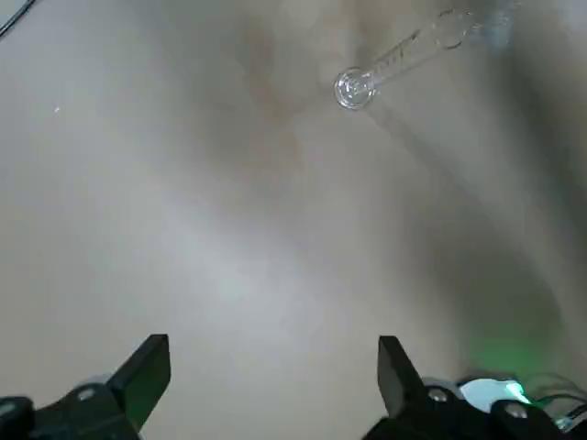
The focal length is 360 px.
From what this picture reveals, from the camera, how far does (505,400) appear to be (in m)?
0.094

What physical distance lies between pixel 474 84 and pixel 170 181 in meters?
0.493

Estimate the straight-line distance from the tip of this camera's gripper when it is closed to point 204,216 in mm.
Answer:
399

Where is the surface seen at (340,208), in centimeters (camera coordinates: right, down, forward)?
(7.2, -2.6, 56.0)

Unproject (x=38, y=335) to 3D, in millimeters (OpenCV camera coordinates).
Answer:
(-378, 164, 521)

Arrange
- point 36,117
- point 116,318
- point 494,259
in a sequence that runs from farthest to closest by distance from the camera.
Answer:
point 494,259 → point 116,318 → point 36,117

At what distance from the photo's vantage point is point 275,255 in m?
0.557

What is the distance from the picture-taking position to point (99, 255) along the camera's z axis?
1.688 feet

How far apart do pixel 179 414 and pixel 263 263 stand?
11.39 inches

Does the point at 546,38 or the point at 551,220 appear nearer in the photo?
the point at 546,38

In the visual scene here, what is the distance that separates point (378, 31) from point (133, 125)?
37.7 cm

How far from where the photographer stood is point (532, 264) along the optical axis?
638 millimetres

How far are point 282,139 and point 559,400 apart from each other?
28.27 inches

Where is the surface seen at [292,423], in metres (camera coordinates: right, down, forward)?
(-0.005, 0.347, 0.617)

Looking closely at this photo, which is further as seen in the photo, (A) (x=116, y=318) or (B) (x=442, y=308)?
(B) (x=442, y=308)

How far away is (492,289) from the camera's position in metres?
0.633

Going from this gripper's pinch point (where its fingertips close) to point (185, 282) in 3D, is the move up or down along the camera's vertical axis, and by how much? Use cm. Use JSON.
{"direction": "down", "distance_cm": 3.7}

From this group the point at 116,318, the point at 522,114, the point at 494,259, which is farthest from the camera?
the point at 494,259

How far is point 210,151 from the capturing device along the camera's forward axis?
1.685ft

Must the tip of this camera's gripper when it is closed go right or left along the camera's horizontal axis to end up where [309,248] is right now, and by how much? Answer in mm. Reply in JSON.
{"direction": "right", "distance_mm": 31}

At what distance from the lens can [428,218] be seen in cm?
58.8

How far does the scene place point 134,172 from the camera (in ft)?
1.648

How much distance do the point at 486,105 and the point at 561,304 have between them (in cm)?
40.6

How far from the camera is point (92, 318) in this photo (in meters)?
0.529

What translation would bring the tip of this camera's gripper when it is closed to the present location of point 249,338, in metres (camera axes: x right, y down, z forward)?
(-0.066, 0.133, 0.419)

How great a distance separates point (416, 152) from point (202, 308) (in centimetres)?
41.8
